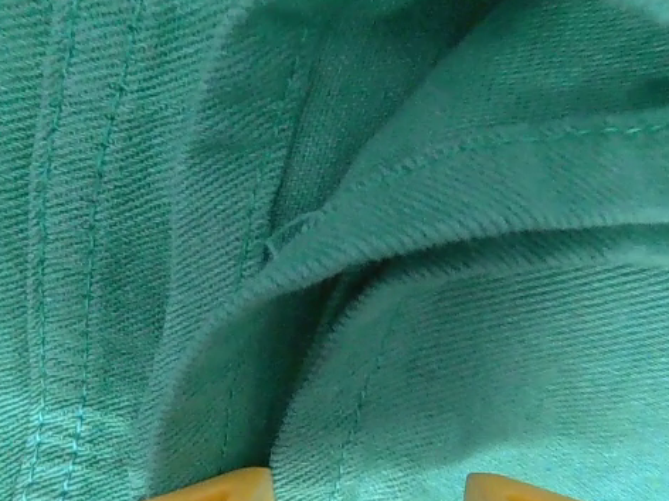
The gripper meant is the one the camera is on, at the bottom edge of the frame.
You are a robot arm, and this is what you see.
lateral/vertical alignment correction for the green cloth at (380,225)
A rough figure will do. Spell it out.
right: zero centimetres, up: five centimetres

